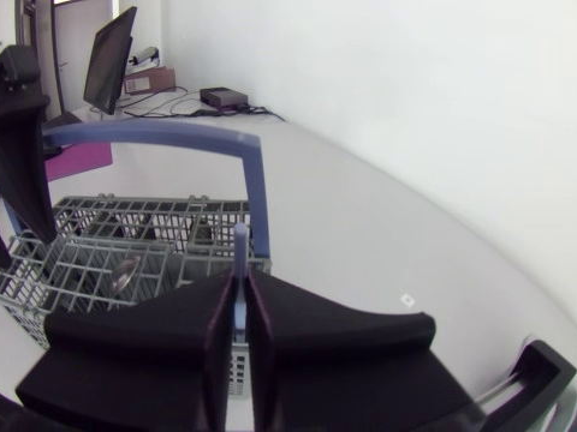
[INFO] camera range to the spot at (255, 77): 970 millimetres
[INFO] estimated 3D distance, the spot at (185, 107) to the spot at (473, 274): 1088 millimetres
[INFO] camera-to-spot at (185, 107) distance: 988 millimetres
